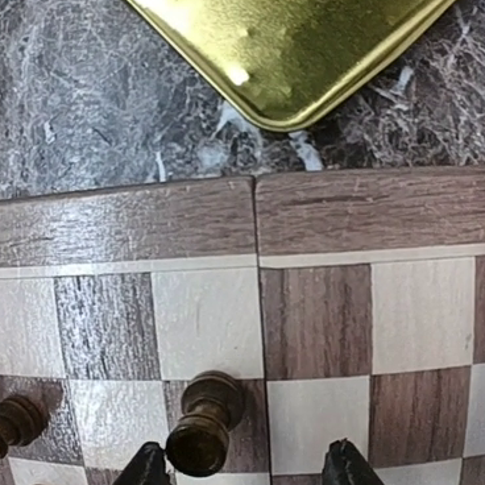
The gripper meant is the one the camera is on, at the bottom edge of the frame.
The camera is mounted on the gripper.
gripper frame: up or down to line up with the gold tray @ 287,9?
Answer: To aim directly at the gold tray @ 287,9, the end effector must shift, in its own frame, up.
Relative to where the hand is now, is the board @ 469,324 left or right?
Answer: With respect to the fingers, the board @ 469,324 is located on the right.
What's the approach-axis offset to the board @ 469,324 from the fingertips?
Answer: The axial distance from the jaws to the board @ 469,324 is 1.1 inches.
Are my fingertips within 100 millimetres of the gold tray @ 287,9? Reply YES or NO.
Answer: NO
